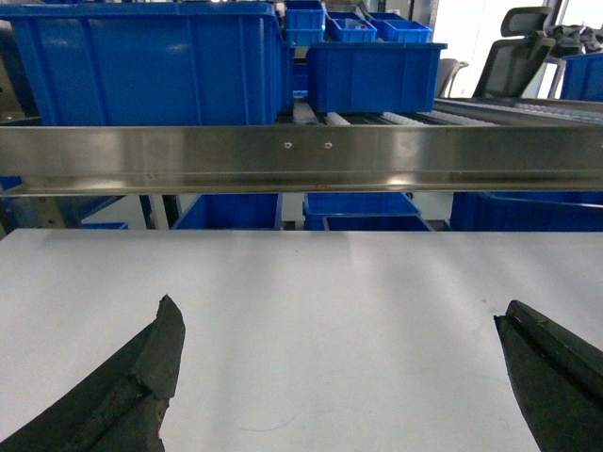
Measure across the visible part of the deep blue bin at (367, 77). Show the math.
Physical span ≈ 32.2 cm
Edges: (309, 77), (435, 77)
Span in the image = 435 - 309 = 126 px
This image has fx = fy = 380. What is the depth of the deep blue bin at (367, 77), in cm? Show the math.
Depth = focal length * physical span / span in the image = 380 * 32.2 / 126 = 97.1 cm
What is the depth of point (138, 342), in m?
0.085
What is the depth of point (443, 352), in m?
0.423
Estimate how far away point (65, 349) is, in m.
0.422
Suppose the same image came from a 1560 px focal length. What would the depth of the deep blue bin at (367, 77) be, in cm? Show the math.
Depth = focal length * physical span / span in the image = 1560 * 32.2 / 126 = 398.7 cm
